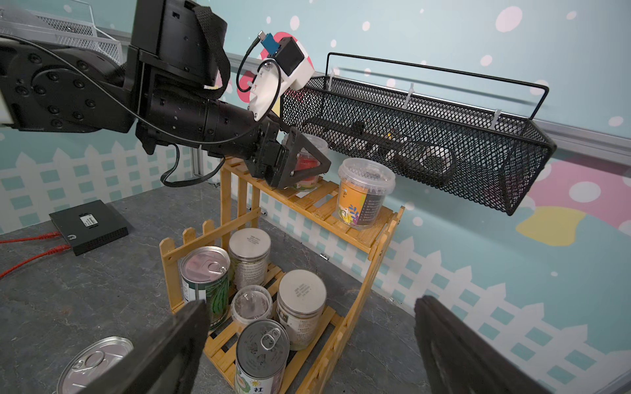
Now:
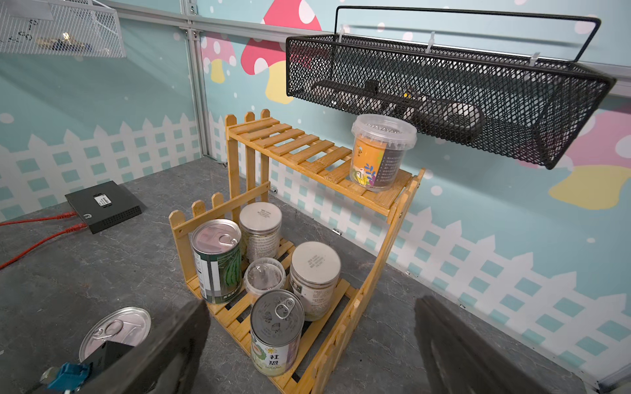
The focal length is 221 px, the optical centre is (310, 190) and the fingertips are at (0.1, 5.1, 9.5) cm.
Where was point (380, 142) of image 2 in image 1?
[362, 188]
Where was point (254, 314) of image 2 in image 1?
[239, 345]
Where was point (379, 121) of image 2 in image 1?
[363, 166]
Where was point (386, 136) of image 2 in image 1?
[367, 183]
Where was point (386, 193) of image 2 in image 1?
[368, 231]
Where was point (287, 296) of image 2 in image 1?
[273, 326]
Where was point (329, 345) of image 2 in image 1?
[312, 380]
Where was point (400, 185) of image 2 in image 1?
[382, 222]
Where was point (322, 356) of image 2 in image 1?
[305, 390]
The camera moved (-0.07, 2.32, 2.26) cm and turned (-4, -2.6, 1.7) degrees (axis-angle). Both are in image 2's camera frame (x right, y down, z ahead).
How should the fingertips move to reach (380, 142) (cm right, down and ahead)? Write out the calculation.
Match in image 1: (362, 188)
Lens distortion: small, but non-square pixels can throw off triangulation
Depth by eye ≈ 22.6 cm
Right of the camera ≈ 7.1 cm
Down from the camera ≈ -4.6 cm
From the fingertips = (right, down, depth) - fingertips = (7.1, -4.6, 22.6) - (0.1, 5.1, 9.5) = (7.0, -9.7, 13.1) cm
Would the fingertips close on that exact spot? no
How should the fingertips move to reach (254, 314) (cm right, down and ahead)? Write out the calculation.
Match in image 1: (239, 345)
Lens distortion: small
Corrected for the turn = (239, 345) rotated by (4, 2.6, -1.7) degrees = (257, 323)
Disparity in y = 323 - 314 = 9 px, too small to triangulate
Depth by eye ≈ 30.6 cm
Right of the camera ≈ -7.8 cm
Down from the camera ≈ 16.0 cm
From the fingertips = (right, down, depth) - fingertips = (-7.8, 16.0, 30.6) - (0.1, 5.1, 9.5) = (-7.9, 10.9, 21.1) cm
Would the fingertips close on that exact spot? no
